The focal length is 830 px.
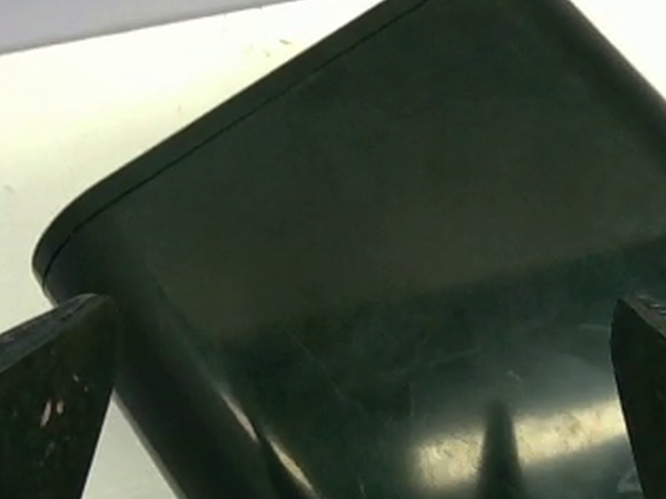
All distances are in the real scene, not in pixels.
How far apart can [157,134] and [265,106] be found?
215mm

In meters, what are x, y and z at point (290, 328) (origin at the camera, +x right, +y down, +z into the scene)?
(-0.011, 0.021, 0.223)

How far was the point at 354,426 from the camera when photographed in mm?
214

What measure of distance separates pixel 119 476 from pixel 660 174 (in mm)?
280

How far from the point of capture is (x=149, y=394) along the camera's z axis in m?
0.227

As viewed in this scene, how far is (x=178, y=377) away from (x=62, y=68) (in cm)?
28.9

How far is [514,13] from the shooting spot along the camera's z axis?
0.251m

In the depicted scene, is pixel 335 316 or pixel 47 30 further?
pixel 47 30

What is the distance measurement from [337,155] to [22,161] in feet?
0.861

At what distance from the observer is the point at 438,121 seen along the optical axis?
239mm

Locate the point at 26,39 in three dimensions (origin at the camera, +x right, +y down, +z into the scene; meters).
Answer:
(-0.165, -0.114, 0.455)

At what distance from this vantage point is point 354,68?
0.246 meters

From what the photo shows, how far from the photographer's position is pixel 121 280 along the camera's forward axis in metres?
0.231

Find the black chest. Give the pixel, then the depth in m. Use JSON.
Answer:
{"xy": [495, 280], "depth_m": 0.224}

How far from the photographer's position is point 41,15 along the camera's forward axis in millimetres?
439

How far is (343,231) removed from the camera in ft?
0.755

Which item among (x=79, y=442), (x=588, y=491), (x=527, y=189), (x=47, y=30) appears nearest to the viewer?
(x=79, y=442)

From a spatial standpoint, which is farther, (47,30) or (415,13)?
(47,30)
